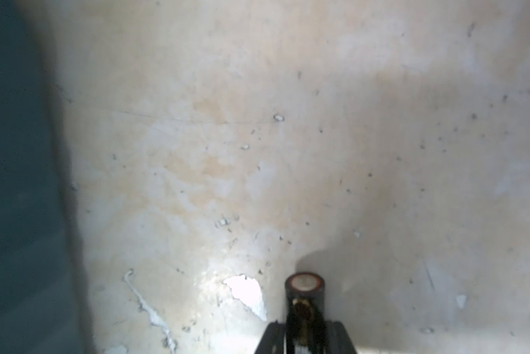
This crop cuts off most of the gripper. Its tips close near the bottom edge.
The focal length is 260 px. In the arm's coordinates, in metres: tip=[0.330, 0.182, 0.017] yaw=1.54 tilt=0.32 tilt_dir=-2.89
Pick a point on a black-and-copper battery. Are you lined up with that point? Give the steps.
Black-and-copper battery: pixel (304, 284)
Going straight down, the gripper lands at: (305, 341)
Gap right in the image ≈ -0.001 m
Gap up in the image ≈ 0.021 m
Image right, in the arm's axes = (cos(yaw), sin(yaw)) = (cos(1.54), sin(1.54)) = (0.031, 1.000)
Image up, in the arm's axes = (-sin(yaw), cos(yaw)) = (-1.000, 0.031)
Move = gap right × image right + gap up × image up = -0.001 × (0.031, 1.000) + 0.021 × (-1.000, 0.031) = (-0.021, 0.000) m
Goal = tip + move = (0.330, 0.182) + (-0.021, 0.000) = (0.309, 0.182) m
Distance to move = √((-0.021)² + 0.000²) = 0.021 m
Lined up (within 0.02 m)? 0.021 ≥ 0.02, so no
